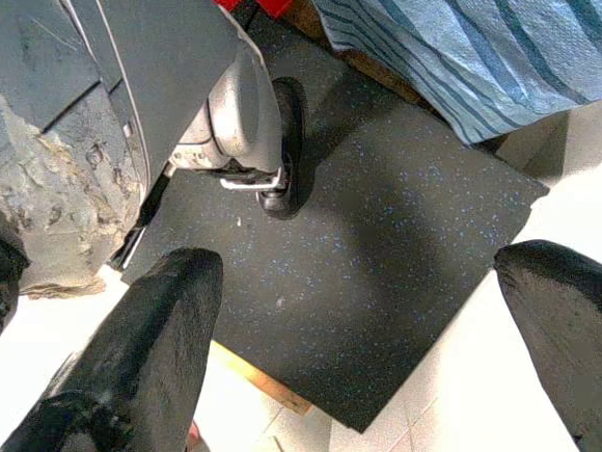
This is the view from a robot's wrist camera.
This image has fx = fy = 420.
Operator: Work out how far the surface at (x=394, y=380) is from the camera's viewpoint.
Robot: That's 66.3 centimeters.
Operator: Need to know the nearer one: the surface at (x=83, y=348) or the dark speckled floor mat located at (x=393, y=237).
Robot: The surface at (x=83, y=348) is closer.
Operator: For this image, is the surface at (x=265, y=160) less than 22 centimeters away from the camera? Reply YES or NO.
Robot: NO
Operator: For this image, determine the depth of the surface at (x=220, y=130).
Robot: About 26.0 centimeters.
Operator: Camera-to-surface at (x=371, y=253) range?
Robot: 62.7 centimeters.
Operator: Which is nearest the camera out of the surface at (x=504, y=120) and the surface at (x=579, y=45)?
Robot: The surface at (x=579, y=45) sits closer.
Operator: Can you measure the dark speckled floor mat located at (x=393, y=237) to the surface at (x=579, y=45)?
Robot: roughly 40.2 centimeters
